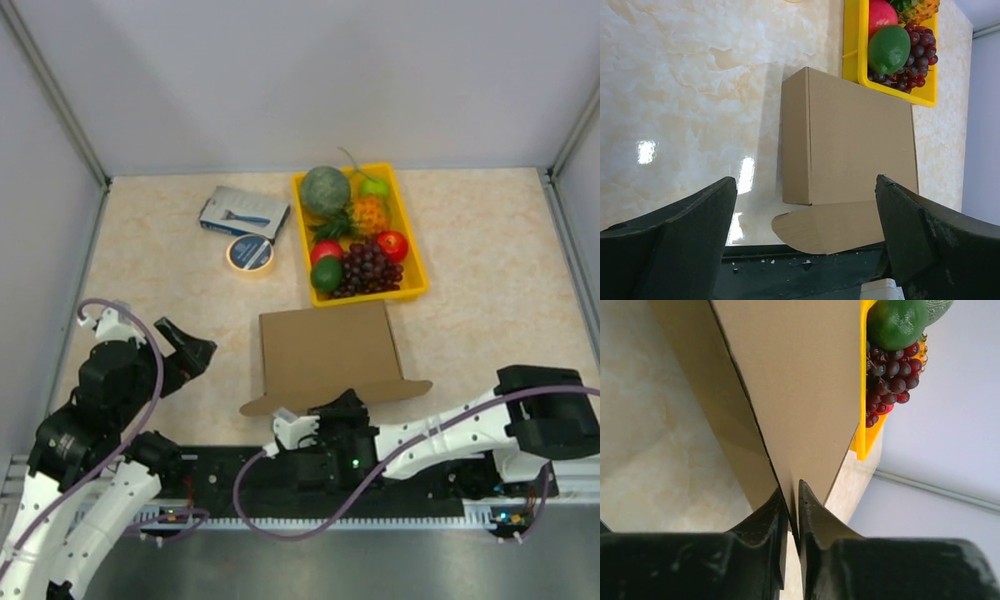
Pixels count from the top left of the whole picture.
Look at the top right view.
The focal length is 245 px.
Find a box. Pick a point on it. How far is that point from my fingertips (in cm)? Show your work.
Where the fingertips would meet: at (804, 182), depth ≈ 14.9 cm
Box: at (856, 137), depth ≈ 36.5 cm
Forward = object depth - fingertip depth = 36.5 - 14.9 = 21.6 cm
Right of the fingertips ≈ 7.9 cm
Down from the fingertips ≈ -3.8 cm
Total distance = sqrt(forward^2 + right^2 + down^2) = sqrt(21.6^2 + 7.9^2 + (-3.8)^2) = 23.3 cm
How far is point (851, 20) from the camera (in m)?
0.43
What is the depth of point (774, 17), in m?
0.37
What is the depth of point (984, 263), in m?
0.06
